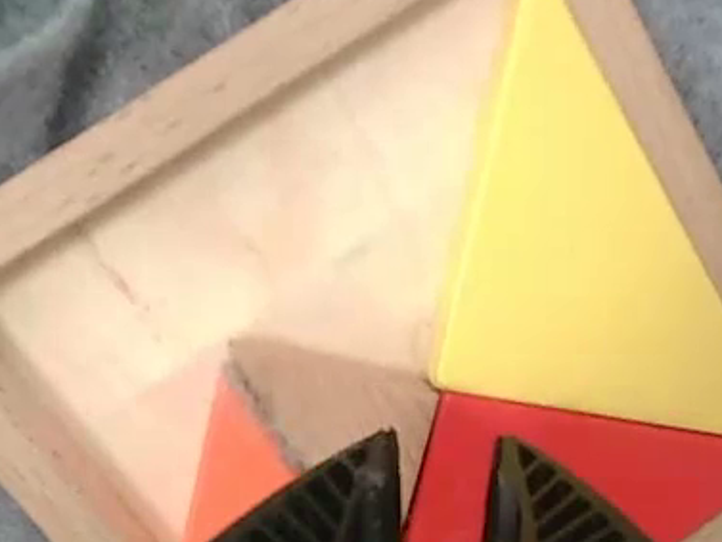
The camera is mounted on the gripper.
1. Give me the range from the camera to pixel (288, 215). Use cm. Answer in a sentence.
It's about 14.4 centimetres away.
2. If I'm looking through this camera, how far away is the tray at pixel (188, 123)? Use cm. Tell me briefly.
Roughly 13.9 centimetres from the viewpoint.
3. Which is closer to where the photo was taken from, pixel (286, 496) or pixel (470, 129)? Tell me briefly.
Looks like pixel (286, 496).
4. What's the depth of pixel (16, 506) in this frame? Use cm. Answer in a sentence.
Pixel (16, 506) sits about 14.8 centimetres away.
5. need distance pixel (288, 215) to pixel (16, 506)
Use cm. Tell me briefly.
Approximately 6.6 centimetres.
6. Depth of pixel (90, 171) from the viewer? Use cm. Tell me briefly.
Roughly 13.9 centimetres from the viewpoint.
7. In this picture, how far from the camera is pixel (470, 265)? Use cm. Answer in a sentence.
Pixel (470, 265) sits about 14.2 centimetres away.
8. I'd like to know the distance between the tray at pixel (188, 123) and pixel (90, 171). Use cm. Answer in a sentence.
It comes to 1.7 centimetres.
